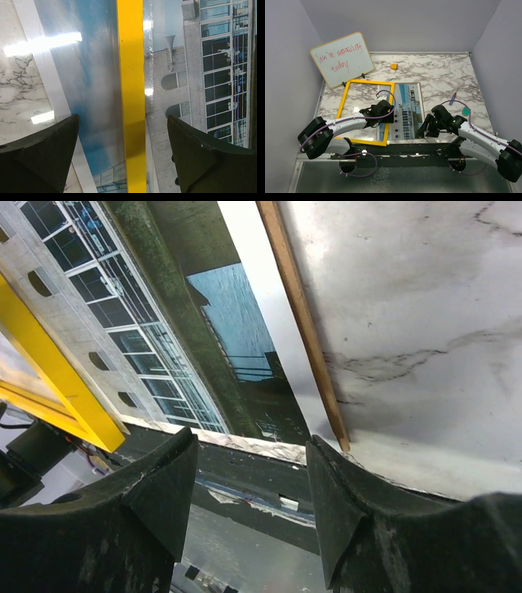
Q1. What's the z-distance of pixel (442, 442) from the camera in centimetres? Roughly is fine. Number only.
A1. 13

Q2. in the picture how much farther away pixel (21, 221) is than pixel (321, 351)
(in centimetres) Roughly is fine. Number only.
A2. 4

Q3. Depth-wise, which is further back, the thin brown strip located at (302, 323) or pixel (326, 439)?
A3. pixel (326, 439)

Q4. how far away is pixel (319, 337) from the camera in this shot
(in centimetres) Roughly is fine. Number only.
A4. 12

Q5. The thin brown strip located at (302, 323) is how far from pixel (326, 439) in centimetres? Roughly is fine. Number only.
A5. 7

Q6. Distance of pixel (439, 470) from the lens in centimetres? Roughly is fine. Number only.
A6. 14

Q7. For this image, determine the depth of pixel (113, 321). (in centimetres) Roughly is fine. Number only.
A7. 19

